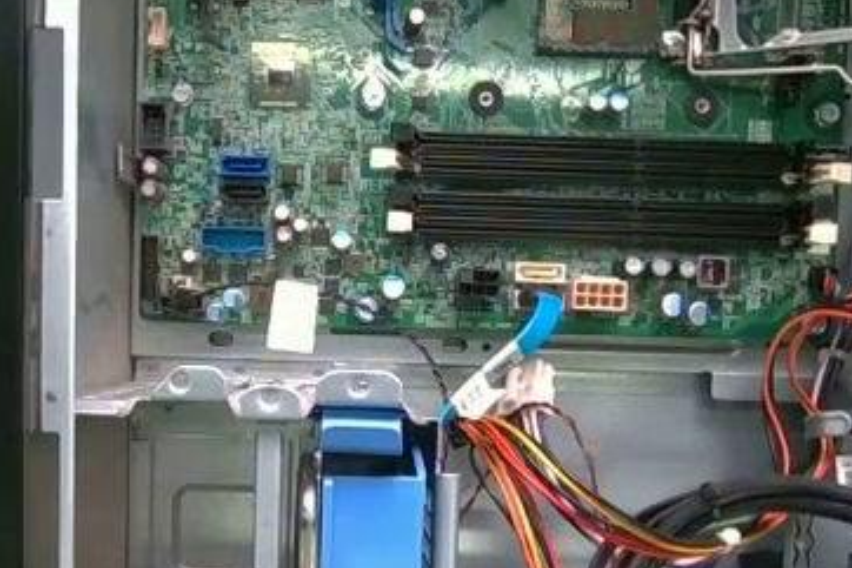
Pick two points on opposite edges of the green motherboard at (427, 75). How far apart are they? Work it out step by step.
Real size ≈ 24.4 cm
Endpoints: (141, 69), (842, 85)
Size in pixels = √((842 - 141)² + (85 - 69)²) = 701 px
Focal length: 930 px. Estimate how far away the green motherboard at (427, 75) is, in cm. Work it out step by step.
Distance from the camera = focal length × real size / size in pixels = 930 × 24.4 / 701 = 32.4 cm
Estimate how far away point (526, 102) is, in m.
0.324
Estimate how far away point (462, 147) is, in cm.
32.1
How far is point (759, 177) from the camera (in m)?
0.320
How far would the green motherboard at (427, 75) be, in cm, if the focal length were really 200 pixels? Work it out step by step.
Distance from the camera = focal length × real size / size in pixels = 200 × 24.4 / 701 = 7.0 cm
